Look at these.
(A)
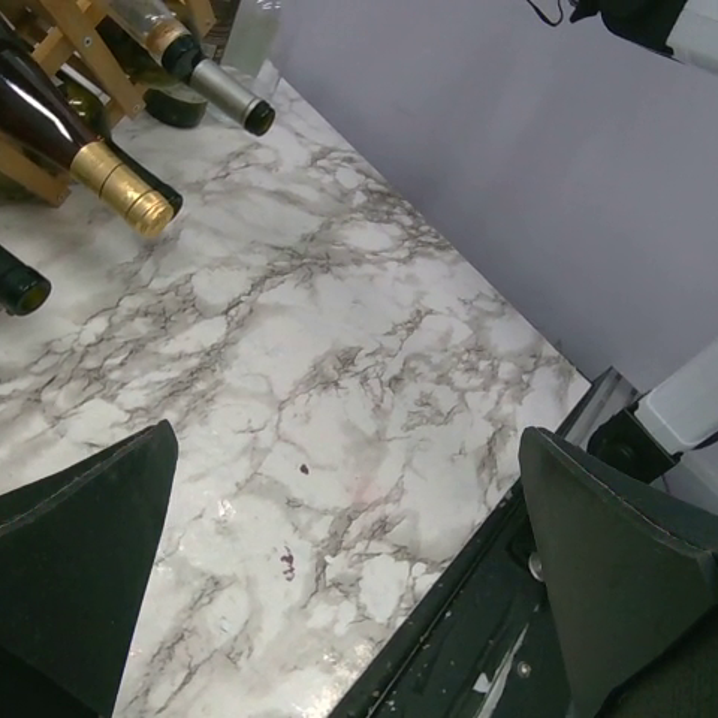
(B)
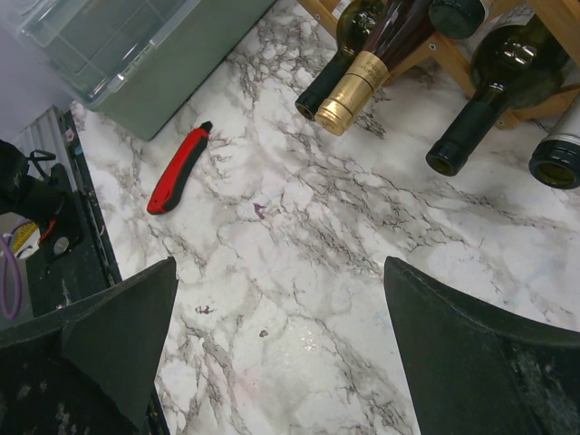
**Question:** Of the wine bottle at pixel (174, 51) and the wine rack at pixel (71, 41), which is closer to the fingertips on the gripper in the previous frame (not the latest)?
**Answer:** The wine bottle.

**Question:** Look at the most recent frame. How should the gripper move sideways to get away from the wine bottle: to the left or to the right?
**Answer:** Left.

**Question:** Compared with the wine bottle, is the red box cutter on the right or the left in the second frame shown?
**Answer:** Left.

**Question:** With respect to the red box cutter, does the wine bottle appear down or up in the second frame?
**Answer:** Up.

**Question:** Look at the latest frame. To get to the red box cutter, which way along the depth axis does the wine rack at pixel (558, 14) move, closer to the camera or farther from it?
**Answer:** Farther.

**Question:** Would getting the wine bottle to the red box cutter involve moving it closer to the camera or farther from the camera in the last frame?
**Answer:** Farther.

